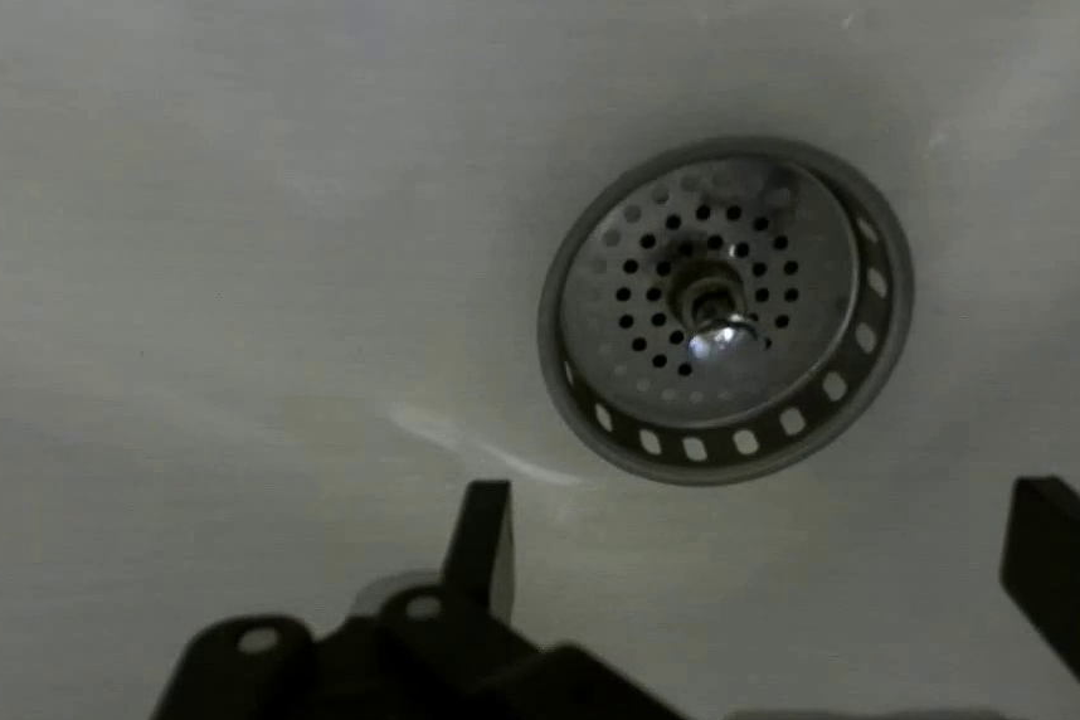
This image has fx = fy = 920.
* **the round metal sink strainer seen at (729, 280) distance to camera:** 21.9 cm
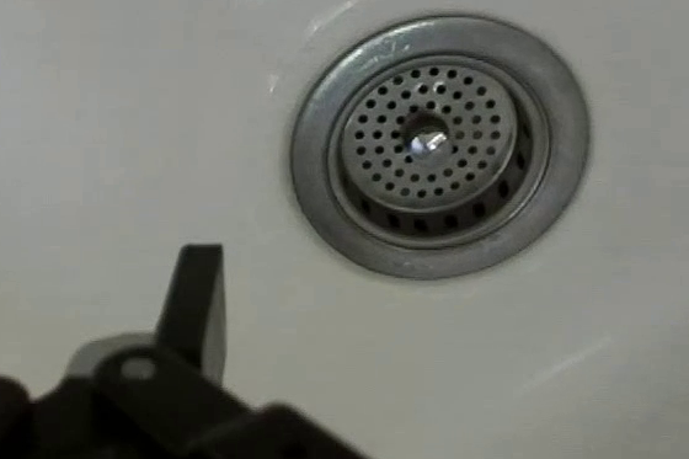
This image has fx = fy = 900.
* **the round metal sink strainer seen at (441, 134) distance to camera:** 34.0 cm
